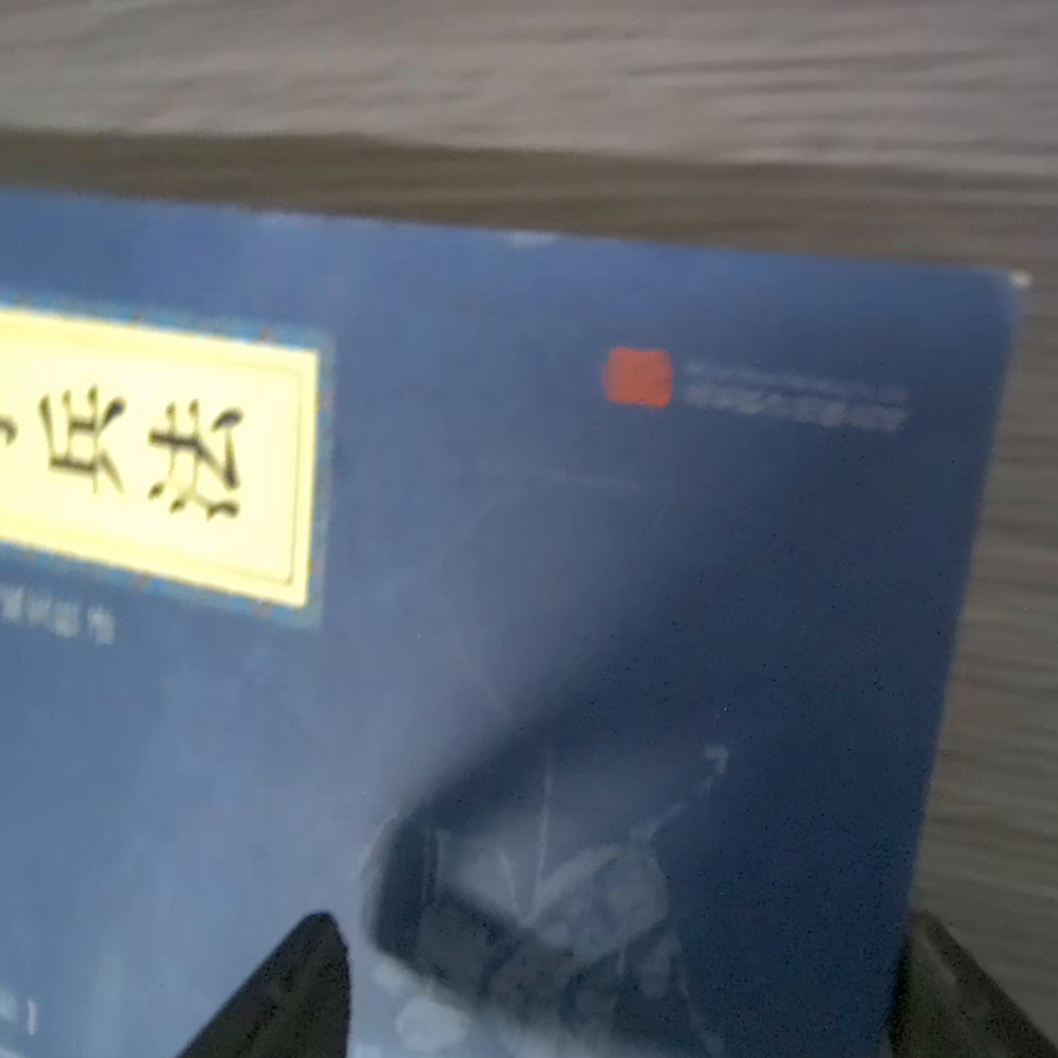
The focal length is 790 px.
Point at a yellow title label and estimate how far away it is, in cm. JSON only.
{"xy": [105, 442], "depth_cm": 10.7}
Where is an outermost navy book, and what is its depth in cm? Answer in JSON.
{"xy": [379, 574], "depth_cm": 9.8}
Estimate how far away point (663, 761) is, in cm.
9.1
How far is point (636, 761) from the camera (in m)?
0.092
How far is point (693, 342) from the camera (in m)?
0.086
